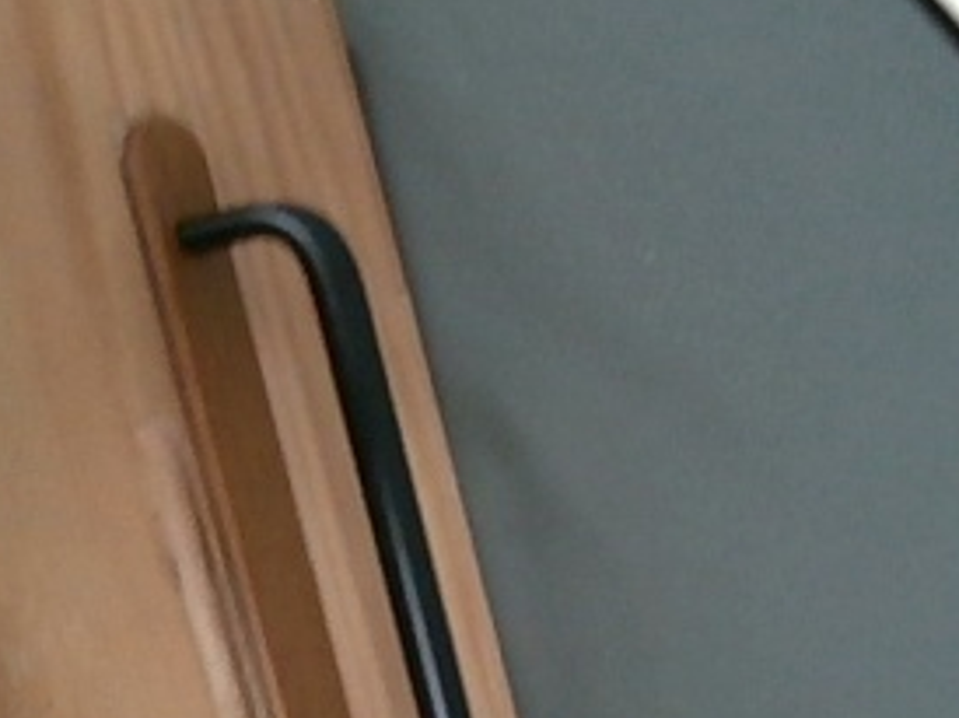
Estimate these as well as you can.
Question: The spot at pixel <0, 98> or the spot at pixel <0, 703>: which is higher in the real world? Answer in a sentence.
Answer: The spot at pixel <0, 703> is higher.

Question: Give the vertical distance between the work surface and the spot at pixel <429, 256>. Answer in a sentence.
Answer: It's 0.000 meters up.

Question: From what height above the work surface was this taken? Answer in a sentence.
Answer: It's 0.378 meters up.

